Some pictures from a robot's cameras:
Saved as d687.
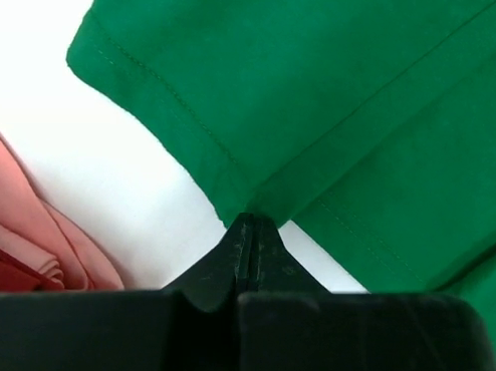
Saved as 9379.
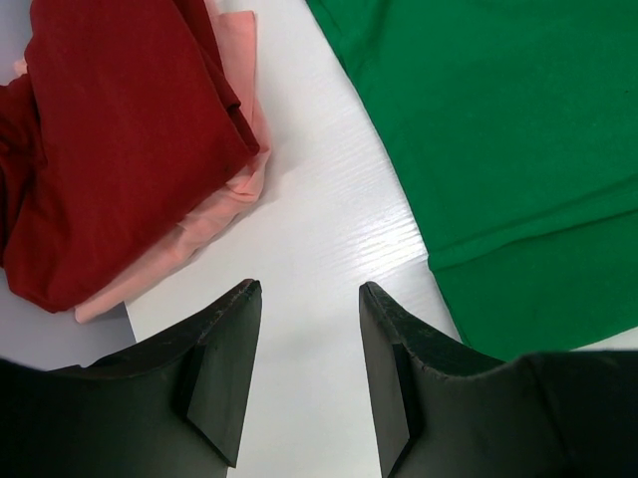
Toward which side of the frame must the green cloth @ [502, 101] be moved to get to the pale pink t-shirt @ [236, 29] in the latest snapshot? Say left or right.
left
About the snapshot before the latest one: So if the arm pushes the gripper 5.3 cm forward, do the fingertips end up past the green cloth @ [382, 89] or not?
yes
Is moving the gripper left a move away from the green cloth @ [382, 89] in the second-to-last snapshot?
yes
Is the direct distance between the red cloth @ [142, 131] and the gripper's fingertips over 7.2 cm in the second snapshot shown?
yes
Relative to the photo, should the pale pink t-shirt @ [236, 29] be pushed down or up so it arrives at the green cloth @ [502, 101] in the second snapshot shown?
down
